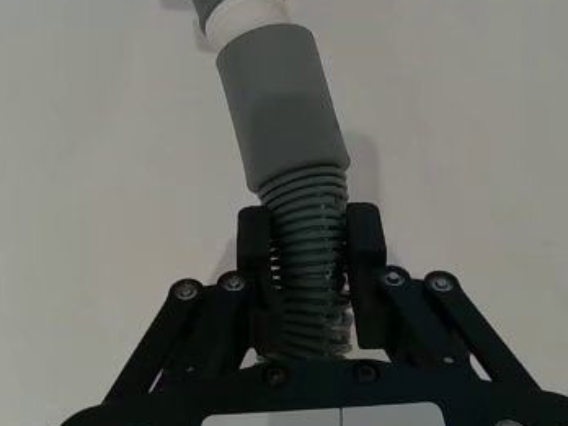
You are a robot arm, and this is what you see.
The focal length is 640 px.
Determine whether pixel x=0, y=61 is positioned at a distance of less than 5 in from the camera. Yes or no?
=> no
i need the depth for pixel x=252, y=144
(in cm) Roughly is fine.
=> 17 cm
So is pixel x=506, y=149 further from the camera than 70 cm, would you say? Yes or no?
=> no
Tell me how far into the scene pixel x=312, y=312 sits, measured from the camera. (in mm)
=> 163 mm
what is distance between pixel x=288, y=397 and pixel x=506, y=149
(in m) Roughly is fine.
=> 0.21 m
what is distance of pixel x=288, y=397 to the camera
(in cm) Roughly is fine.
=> 12 cm
